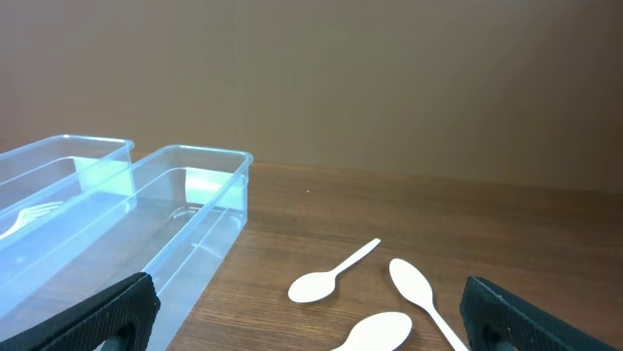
Q: you're the gripper. is the white spoon at column 312, row 287 less than 10 cm from your fingertips? True or false?
A: false
